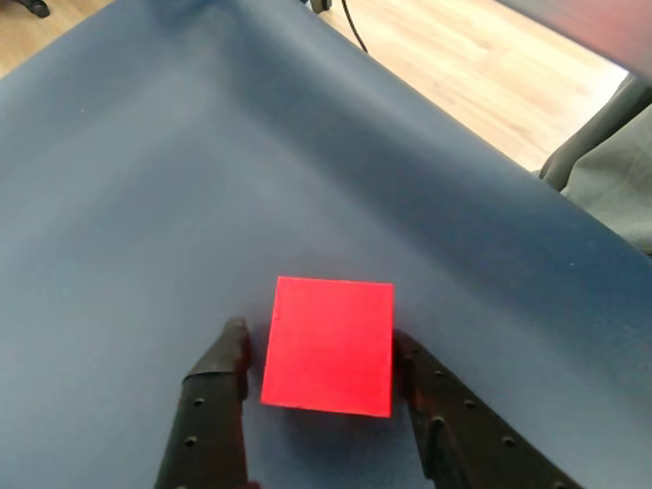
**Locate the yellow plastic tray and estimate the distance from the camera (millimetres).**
This photo doesn't show any yellow plastic tray.

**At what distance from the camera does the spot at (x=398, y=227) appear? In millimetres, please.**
About 153 mm.

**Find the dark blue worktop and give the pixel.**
(x=103, y=208)

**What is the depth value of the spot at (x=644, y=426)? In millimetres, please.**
Roughly 127 mm.

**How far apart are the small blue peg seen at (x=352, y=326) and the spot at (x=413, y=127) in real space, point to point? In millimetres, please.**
I can't see the small blue peg here.

